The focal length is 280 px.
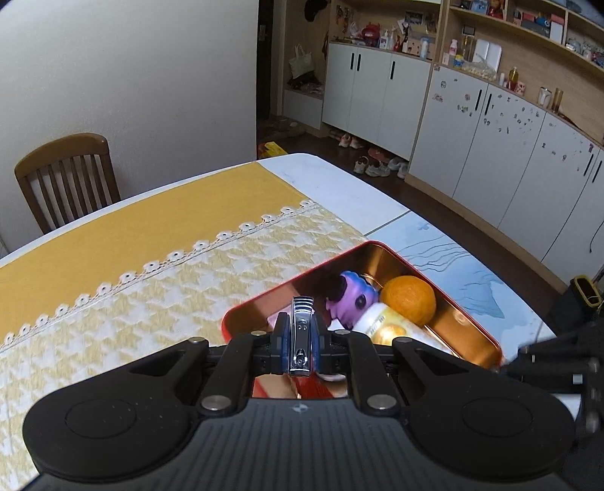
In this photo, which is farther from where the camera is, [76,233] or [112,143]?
[112,143]

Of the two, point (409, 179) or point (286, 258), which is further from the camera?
point (409, 179)

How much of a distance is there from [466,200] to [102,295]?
80.82 inches

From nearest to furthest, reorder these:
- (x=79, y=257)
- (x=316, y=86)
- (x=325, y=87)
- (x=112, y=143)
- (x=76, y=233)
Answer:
(x=79, y=257) → (x=76, y=233) → (x=112, y=143) → (x=325, y=87) → (x=316, y=86)

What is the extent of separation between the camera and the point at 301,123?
2.74 metres

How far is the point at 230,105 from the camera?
43.50 inches

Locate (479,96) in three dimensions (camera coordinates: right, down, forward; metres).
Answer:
(1.133, -0.971, 1.308)

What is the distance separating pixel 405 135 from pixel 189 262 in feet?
6.63

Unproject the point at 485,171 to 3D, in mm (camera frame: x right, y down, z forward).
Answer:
(1220, -523, 1508)

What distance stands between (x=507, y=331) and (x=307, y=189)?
0.39 m

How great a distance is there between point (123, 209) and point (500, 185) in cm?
194.9

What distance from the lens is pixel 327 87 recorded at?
7.399ft

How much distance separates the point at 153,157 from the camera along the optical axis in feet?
3.33

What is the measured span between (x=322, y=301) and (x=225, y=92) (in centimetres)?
111.5

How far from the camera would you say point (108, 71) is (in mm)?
679

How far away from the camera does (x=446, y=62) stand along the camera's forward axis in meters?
1.42

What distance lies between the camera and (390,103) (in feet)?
6.08

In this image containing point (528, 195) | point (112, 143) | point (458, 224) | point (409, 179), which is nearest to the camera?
point (112, 143)

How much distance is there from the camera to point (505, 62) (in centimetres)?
120.9

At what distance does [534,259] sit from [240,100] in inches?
79.00

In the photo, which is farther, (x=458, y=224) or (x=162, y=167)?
(x=458, y=224)

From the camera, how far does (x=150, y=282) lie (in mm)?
306

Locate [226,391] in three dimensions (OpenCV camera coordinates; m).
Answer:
(-0.018, 0.035, 0.063)
